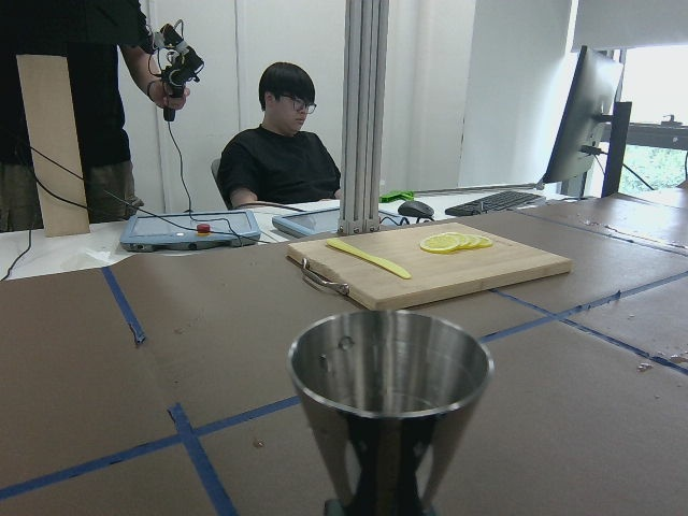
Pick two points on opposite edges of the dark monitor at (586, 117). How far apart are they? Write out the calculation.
Actual size ~ 31.1 cm
Edge pixels: (569, 178), (605, 55)
Apparent size = sqrt((605 - 569)**2 + (178 - 55)**2) = 128 px
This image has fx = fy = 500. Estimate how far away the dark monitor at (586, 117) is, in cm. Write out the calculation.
Distance from the camera = focal length * actual size / apparent size = 500 * 31.1 / 128 = 121.5 cm
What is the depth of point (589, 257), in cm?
76.9
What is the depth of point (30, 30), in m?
1.03
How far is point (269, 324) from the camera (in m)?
0.52
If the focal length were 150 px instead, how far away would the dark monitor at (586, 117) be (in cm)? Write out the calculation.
Distance from the camera = focal length * actual size / apparent size = 150 * 31.1 / 128 = 36.4 cm
